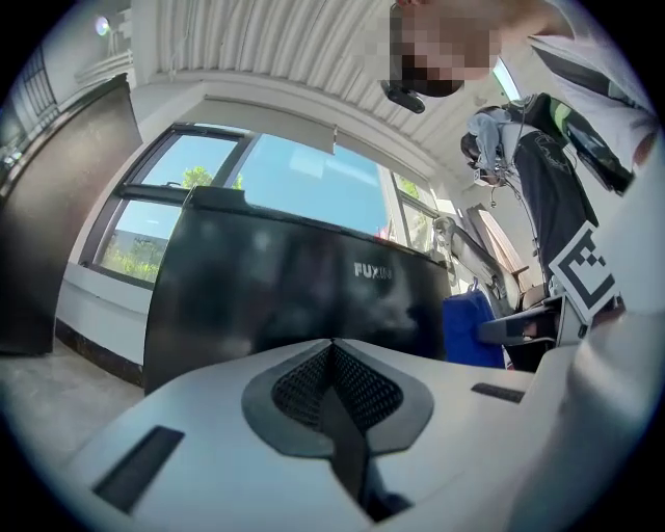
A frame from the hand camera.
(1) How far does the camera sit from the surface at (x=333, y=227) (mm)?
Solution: Estimated at 165 millimetres.
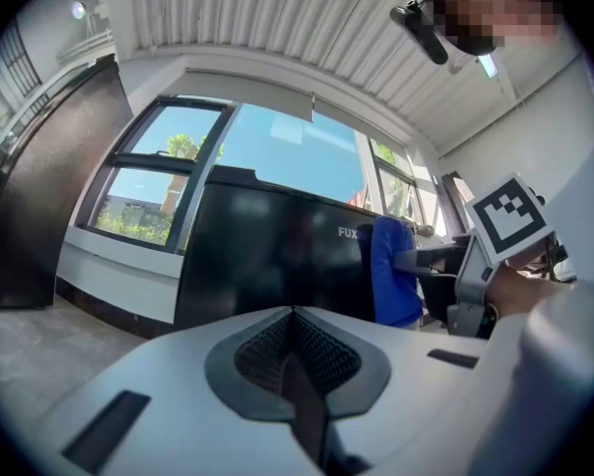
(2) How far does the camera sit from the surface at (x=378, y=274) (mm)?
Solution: Estimated at 199 millimetres.
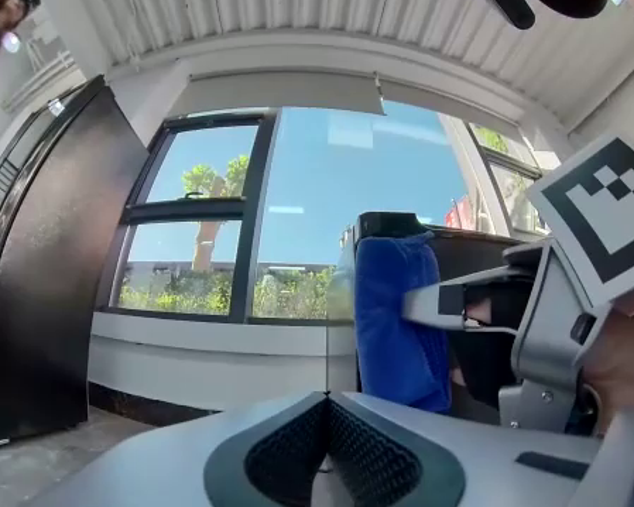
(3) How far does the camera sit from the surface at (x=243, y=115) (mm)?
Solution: Estimated at 1511 millimetres.
